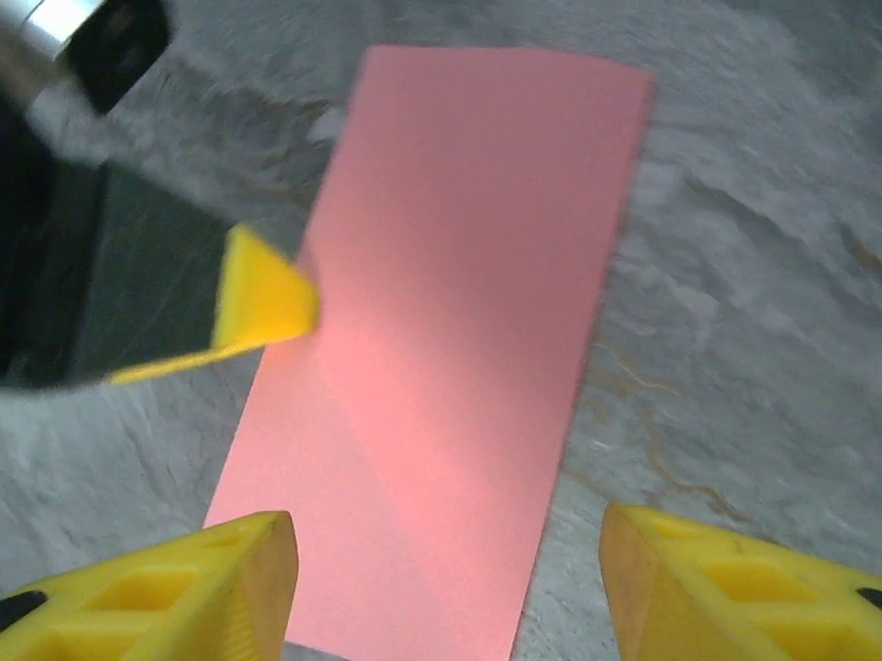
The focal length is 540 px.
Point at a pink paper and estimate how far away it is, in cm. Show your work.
Position in the image: (405, 430)
Opposite edges: (323, 320), (576, 385)
Size in the image = sqrt((576 - 323)^2 + (385 - 320)^2) = 261 px
Actual size: about 8.9 cm
Distance from the camera = focal length * actual size / size in the image = 540 * 8.9 / 261 = 18.4 cm
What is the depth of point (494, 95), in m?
0.195
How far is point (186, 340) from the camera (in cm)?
14.1
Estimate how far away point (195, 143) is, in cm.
27.3
